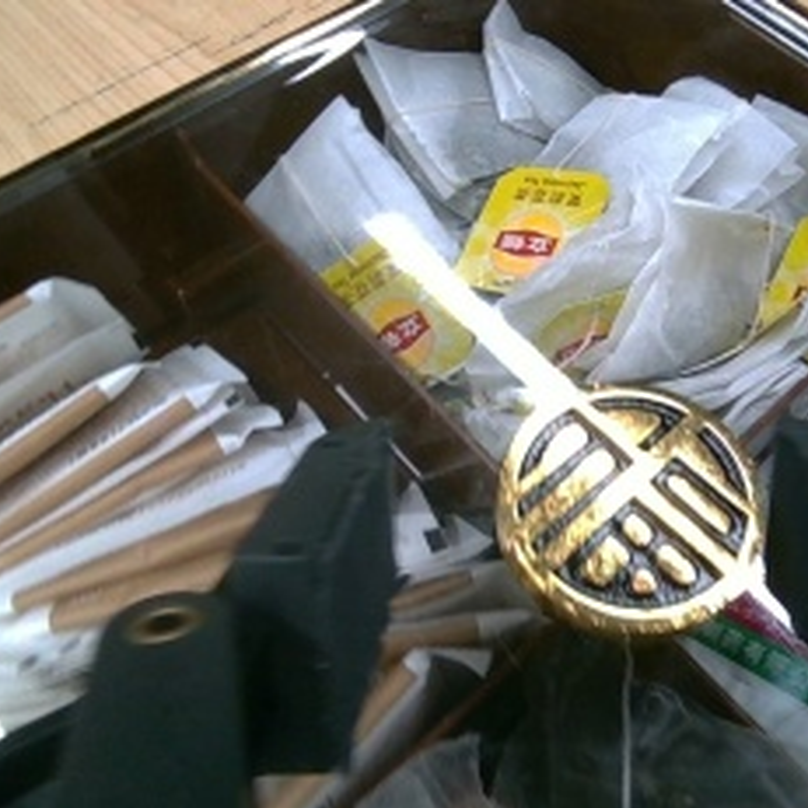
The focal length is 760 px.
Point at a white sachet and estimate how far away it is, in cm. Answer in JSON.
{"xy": [547, 85], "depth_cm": 18.8}
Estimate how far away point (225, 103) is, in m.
0.16
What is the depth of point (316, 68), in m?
0.17
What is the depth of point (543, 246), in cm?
15.8
